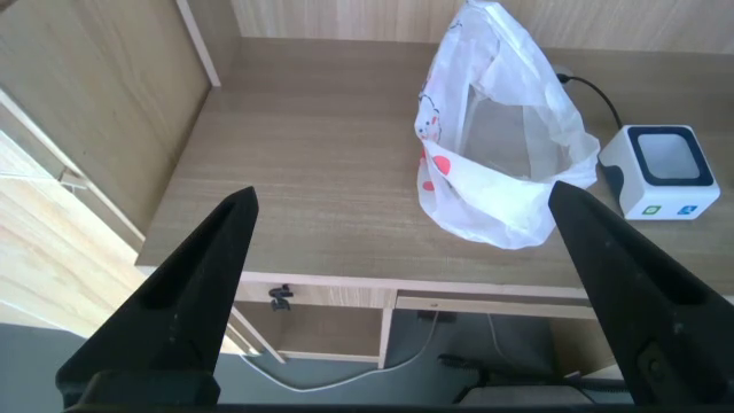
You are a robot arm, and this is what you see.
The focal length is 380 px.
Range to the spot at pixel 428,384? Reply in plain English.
Estimated at 99.3 cm.
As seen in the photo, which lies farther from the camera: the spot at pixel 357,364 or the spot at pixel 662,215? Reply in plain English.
The spot at pixel 357,364 is farther.
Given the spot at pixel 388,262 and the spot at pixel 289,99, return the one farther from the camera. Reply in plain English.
The more distant is the spot at pixel 289,99.
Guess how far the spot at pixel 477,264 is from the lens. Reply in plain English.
Depth: 43.9 cm.
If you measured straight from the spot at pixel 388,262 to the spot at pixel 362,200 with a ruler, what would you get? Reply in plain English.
Somewhere around 9.2 cm.
